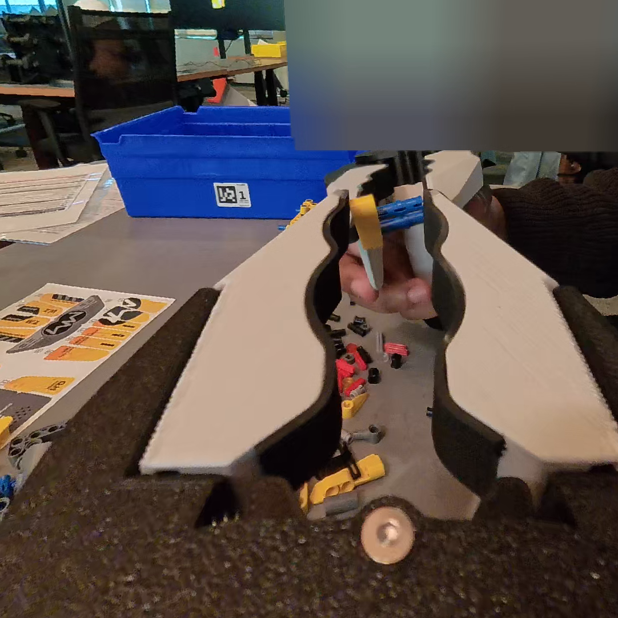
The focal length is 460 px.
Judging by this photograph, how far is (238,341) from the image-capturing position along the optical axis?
0.09 metres

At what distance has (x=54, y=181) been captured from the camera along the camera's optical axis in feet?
2.44

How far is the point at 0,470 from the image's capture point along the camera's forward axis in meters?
0.29

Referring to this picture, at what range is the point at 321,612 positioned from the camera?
51mm

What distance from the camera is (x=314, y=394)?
76 millimetres

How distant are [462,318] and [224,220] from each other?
0.51 m

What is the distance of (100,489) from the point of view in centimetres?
7.0

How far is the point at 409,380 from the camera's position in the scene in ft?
1.00

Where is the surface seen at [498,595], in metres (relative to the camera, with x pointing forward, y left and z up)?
(0.049, -0.020, -0.029)

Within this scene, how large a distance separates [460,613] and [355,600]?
0.42 inches

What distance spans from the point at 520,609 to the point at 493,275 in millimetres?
60

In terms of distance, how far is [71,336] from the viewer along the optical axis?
1.277 feet

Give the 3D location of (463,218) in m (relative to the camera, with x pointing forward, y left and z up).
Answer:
(0.110, -0.040, 0.023)

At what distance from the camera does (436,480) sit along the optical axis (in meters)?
0.24

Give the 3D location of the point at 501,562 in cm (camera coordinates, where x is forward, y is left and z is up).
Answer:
(5.1, -2.1, -2.7)
